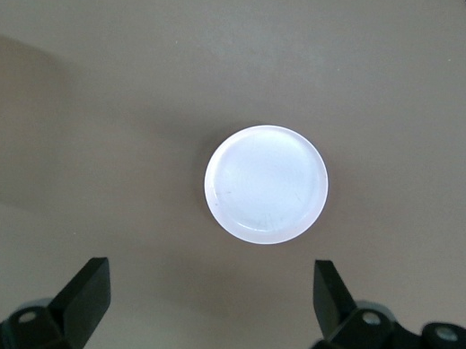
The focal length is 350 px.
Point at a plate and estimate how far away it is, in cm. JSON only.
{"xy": [267, 176], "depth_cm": 52.9}
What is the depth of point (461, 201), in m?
0.529
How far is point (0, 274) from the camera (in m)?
0.578
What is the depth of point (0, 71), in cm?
52.6
